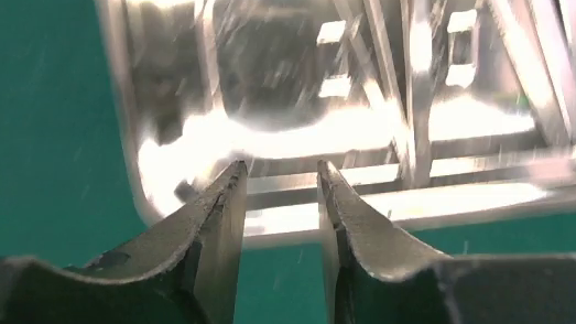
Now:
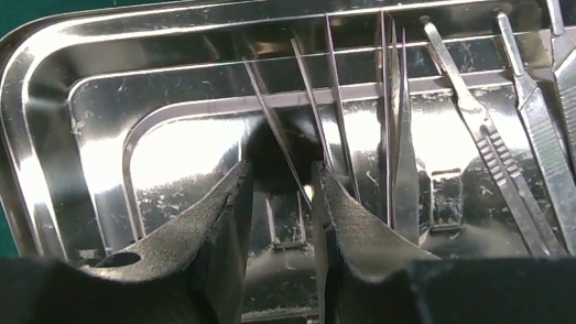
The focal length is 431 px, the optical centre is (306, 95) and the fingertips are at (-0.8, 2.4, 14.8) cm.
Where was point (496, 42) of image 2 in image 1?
out of view
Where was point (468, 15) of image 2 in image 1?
out of view
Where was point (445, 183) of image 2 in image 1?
[461, 33]
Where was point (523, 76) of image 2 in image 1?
out of view
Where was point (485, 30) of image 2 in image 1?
out of view
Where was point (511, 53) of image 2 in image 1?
out of view
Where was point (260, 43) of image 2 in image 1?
out of view
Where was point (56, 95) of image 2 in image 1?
out of view
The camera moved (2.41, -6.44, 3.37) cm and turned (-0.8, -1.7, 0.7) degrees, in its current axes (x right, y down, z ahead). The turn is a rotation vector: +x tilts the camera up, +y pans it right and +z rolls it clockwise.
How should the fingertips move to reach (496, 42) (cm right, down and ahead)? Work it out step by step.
Match in image 1: out of view, so can't triangulate
Estimated depth ≈ 14.5 cm
Right of the camera = (x - centre x) · depth / focal length = (496 - 306) · 14.5 / 431 = 6.4 cm
Down from the camera = (y - centre y) · depth / focal length = (42 - 95) · 14.5 / 431 = -1.8 cm
Offset = (right, down, depth) - fingertips = (6.4, -1.8, 14.5) - (-0.8, 2.4, 14.8) = (7.2, -4.2, -0.3) cm
Would the fingertips close on that exact spot? no
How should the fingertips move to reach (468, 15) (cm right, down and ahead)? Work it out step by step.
Match in image 1: out of view, so can't triangulate
Estimated depth ≈ 14.1 cm
Right of the camera = (x - centre x) · depth / focal length = (468 - 306) · 14.1 / 431 = 5.3 cm
Down from the camera = (y - centre y) · depth / focal length = (15 - 95) · 14.1 / 431 = -2.6 cm
Offset = (right, down, depth) - fingertips = (5.3, -2.6, 14.1) - (-0.8, 2.4, 14.8) = (6.1, -5.0, -0.7) cm
Would the fingertips close on that exact spot? no
